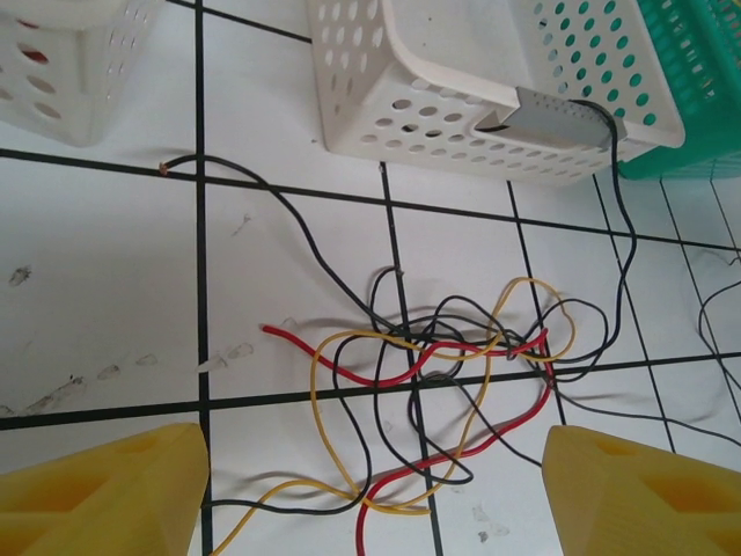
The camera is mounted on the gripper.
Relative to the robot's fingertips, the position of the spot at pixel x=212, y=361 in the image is higher.
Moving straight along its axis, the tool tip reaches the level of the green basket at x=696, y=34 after 26.8 centimetres.
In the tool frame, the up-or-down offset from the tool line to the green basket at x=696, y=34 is 8.5 centimetres up.
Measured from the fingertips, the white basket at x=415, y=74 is 13.9 centimetres away.
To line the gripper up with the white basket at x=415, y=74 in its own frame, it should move 1.6 centimetres to the right and 6.5 centimetres up.
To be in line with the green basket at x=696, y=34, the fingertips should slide 21.0 centimetres to the right.
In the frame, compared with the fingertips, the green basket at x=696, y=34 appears higher.
